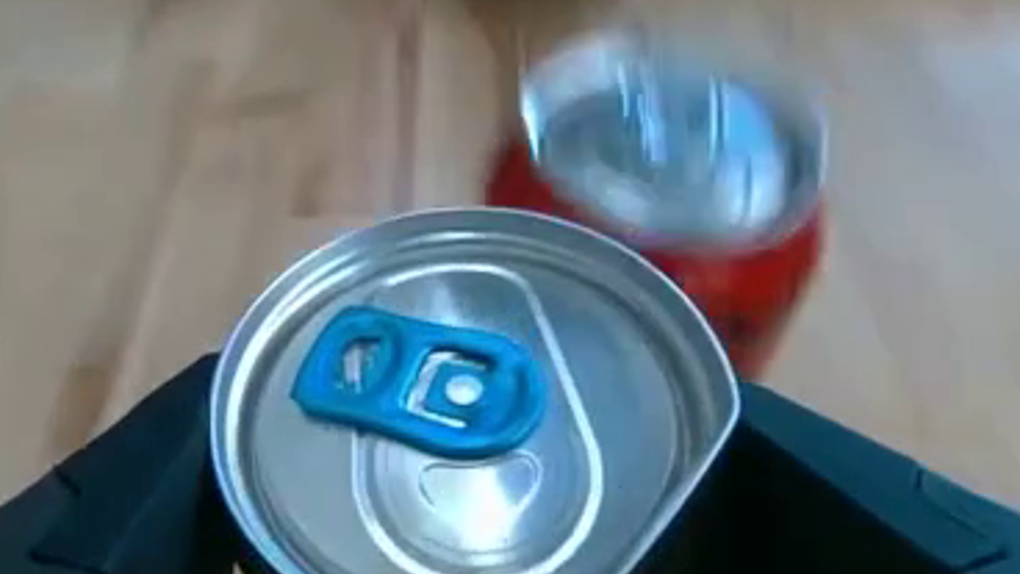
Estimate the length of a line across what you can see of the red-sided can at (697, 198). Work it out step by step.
Actual size ≈ 5.9 cm
Endpoints: (522, 107), (815, 259)
Size in the image = √((815 - 522)² + (259 - 107)²) = 330 px
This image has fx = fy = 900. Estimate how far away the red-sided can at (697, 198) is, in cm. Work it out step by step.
Distance = focal length × actual size / size in the image = 900 × 5.9 / 330 = 16.1 cm
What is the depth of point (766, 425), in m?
0.084
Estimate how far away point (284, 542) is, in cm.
8.2
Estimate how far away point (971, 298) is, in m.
0.294
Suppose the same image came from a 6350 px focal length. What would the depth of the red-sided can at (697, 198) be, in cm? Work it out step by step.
Distance = focal length × actual size / size in the image = 6350 × 5.9 / 330 = 113.5 cm
